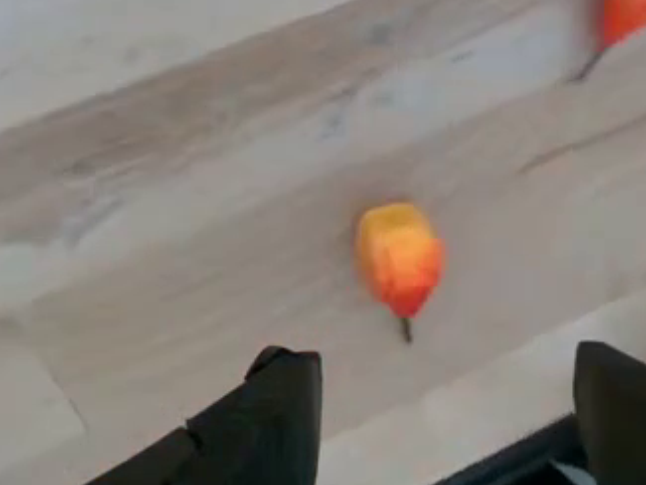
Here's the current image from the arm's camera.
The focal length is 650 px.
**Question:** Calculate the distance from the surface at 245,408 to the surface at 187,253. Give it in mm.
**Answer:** It comes to 128 mm.

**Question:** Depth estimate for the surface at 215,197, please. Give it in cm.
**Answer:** Depth: 19.9 cm.

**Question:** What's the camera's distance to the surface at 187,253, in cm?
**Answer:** 20.2 cm.

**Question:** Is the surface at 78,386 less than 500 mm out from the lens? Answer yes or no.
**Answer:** yes

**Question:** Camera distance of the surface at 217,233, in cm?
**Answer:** The camera is 20.2 cm from the surface at 217,233.

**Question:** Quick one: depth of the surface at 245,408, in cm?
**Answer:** Estimated at 8.0 cm.

